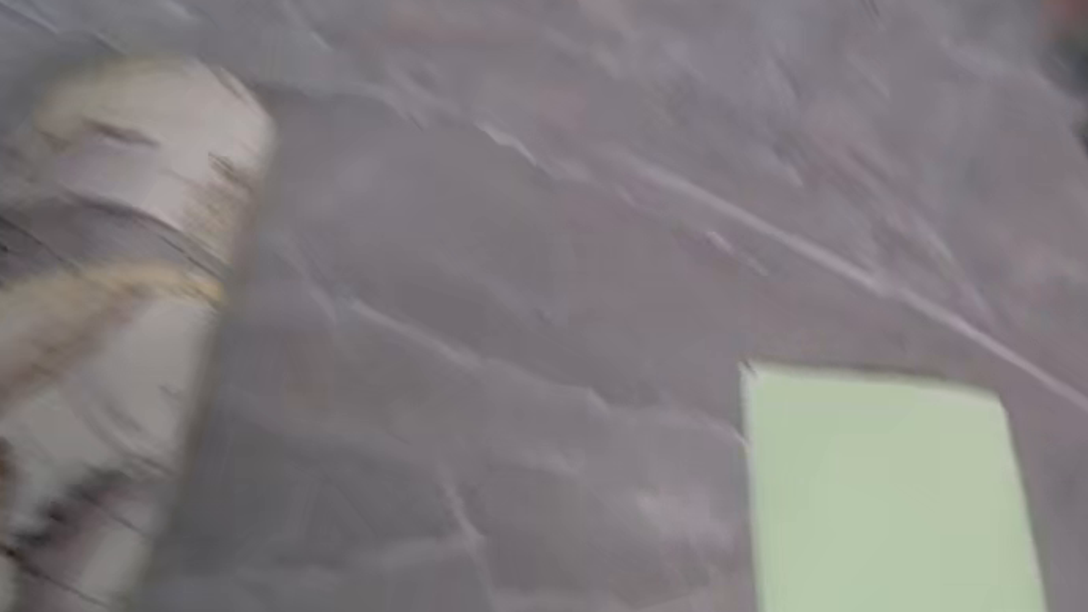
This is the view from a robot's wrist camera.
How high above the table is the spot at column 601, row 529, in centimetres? 0.0
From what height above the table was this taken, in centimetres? 28.9
